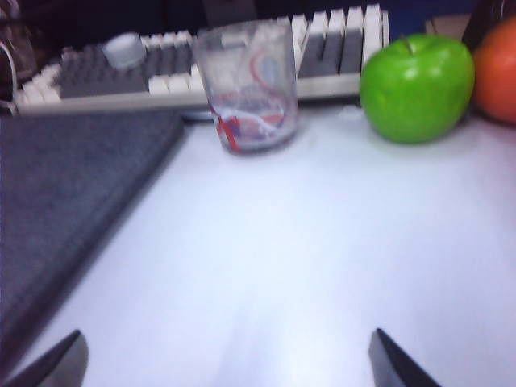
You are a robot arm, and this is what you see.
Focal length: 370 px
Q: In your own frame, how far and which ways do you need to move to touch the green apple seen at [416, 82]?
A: Right: 4.2 inches / up: 0.6 inches / forward: 7.4 inches
